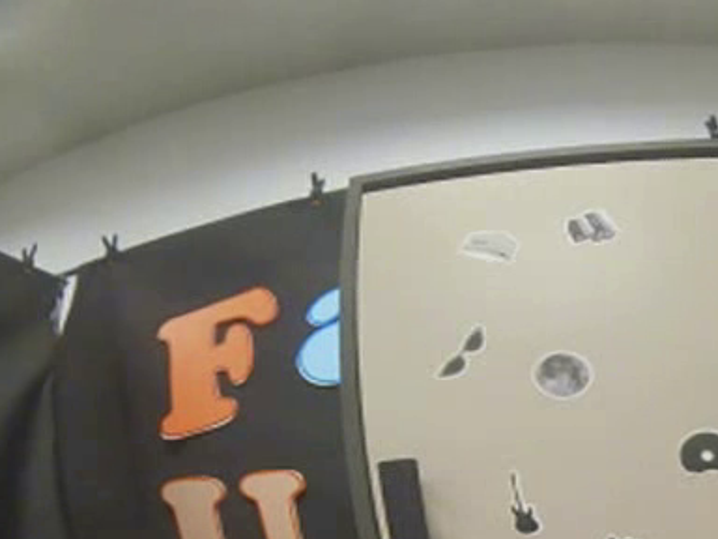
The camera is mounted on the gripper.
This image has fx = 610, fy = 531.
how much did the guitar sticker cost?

i can't tell what it cost from a photo.

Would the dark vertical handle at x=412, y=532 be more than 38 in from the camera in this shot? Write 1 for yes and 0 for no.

0

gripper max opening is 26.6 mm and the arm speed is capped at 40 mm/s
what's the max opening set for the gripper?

the gripper's max opening is set to 26.6 mm.

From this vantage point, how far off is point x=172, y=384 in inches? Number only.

47.8

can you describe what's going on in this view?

a pale board with a grey frame fills the right side, with small cutout pictures on it such as a moon, sunglasses and a guitar. to the left, black cloth held up by clips carries big colourful letters or shapes. a plain, light grey surface curves across the top.

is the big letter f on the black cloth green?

no, the letter f is orange.

